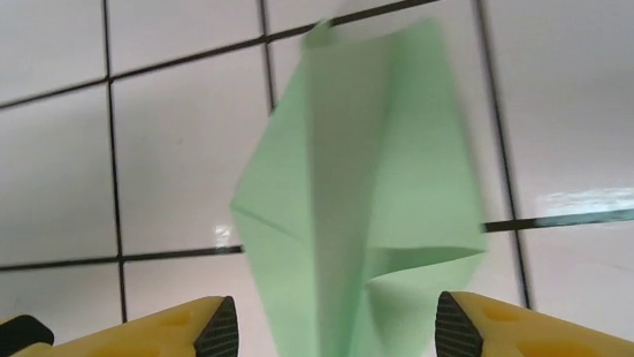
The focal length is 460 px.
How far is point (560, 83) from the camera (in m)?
0.18
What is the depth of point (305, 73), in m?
0.21
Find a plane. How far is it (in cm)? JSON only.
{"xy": [360, 191], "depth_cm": 20.2}
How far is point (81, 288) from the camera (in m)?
0.25
